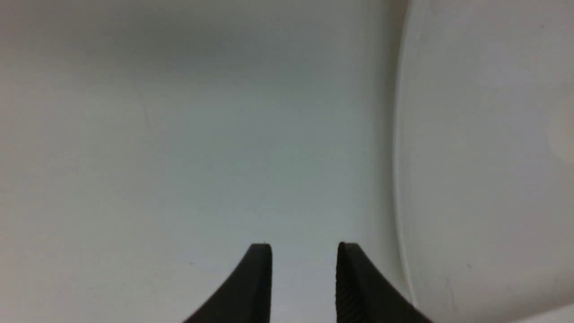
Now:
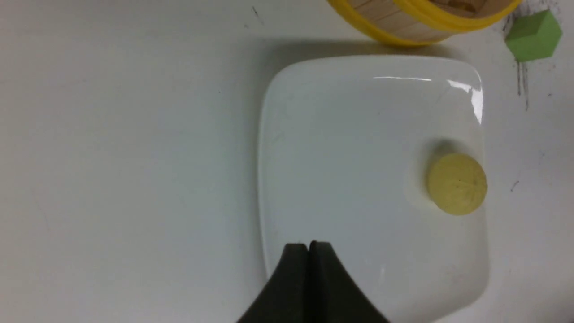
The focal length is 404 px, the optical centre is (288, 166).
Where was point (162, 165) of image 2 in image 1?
[288, 69]
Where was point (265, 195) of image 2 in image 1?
[403, 122]
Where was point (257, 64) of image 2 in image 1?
out of view
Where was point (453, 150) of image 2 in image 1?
out of view
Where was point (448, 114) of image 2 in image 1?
out of view
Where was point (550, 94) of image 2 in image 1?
out of view
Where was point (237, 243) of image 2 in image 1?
[365, 178]
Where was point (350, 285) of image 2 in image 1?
on the gripper
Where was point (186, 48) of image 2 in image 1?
out of view
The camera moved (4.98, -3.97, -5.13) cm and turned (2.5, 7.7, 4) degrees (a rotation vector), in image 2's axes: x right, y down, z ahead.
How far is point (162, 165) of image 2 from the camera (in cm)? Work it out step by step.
In image 1: (288, 69)
Lens distortion: small
With the camera's turn undone = (288, 69) rotated by (-2.5, -7.7, -4) degrees = (227, 89)
Parallax in y = 89 − 165 = -76 px
Pixels from centre = 89 − 166 = -77 px
Depth = (focal length × move down − pixels from centre × move ahead) ÷ parallax = (404 × (-3.97) − (-77) × (-5.13)) ÷ (-76) = (-1603.88 − 395.01) ÷ (-76) = -1998.89 ÷ (-76) = 26.3 cm
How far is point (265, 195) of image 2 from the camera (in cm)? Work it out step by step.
In image 1: (403, 122)
Lens distortion: small
With the camera's turn undone = (403, 122) rotated by (-2.5, -7.7, -4) degrees = (343, 135)
Parallax in x = 343 − 265 = 78 px
Pixels from centre = 343 − 288 = 55 px
Depth = (focal length × move right − pixels from centre × move ahead) ÷ parallax = (404 × 4.98 − 55 × (-5.13)) ÷ 78 = (2011.92 − (-282.15)) ÷ 78 = 2294.07 ÷ 78 = 29.4 cm
